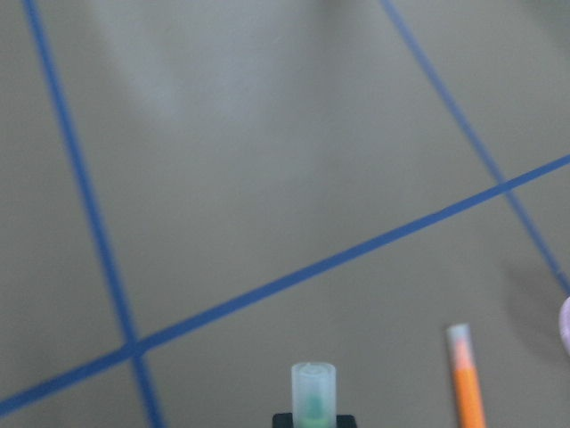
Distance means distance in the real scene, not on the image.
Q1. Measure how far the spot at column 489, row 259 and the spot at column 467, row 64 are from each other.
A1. roughly 26cm

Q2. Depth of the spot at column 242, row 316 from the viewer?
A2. roughly 34cm

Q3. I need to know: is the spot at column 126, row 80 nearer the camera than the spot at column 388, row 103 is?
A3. yes

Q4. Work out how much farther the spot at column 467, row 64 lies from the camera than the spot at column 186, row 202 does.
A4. roughly 16cm

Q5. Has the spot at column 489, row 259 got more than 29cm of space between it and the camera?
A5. yes

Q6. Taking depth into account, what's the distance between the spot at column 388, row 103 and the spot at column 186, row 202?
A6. roughly 26cm

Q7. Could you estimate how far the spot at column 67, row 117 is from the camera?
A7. roughly 37cm

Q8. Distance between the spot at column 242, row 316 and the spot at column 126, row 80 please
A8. roughly 25cm

